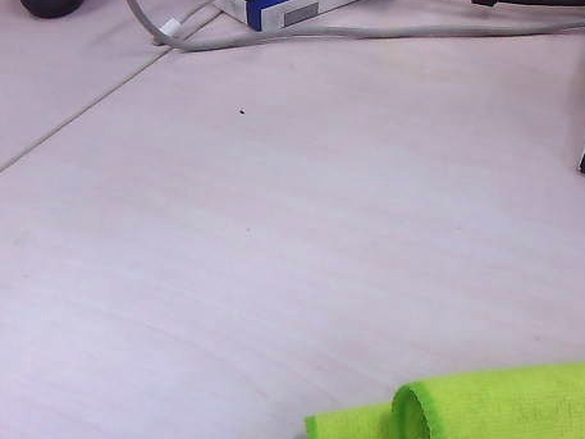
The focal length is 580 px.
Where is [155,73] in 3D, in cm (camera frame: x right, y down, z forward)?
(-10.5, -11.2, 45.8)

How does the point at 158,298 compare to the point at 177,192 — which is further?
the point at 177,192

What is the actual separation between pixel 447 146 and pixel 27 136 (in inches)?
10.92

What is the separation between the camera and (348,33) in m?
0.504

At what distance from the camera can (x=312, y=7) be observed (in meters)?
0.526

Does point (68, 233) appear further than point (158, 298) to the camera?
Yes

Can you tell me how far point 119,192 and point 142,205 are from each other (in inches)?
0.78

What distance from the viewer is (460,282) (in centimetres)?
29.7

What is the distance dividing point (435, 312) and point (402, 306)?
16mm

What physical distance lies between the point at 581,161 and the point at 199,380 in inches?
10.47

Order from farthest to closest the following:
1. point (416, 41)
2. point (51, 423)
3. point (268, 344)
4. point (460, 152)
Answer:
point (416, 41)
point (460, 152)
point (268, 344)
point (51, 423)

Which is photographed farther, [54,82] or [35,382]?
[54,82]

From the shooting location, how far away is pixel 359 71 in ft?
1.513

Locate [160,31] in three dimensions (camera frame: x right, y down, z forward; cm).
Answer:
(-10.7, -15.3, 49.0)

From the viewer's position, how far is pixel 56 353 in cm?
26.8

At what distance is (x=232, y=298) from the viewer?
0.291 meters

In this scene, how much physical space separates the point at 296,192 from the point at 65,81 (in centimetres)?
21.5

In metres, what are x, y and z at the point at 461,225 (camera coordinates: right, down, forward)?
(0.096, 0.004, 0.328)

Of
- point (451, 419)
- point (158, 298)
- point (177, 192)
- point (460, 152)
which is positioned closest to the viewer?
point (451, 419)

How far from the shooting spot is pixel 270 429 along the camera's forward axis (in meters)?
0.238

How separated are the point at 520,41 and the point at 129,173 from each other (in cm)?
34.4

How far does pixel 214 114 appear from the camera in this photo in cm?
41.5

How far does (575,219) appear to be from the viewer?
332mm
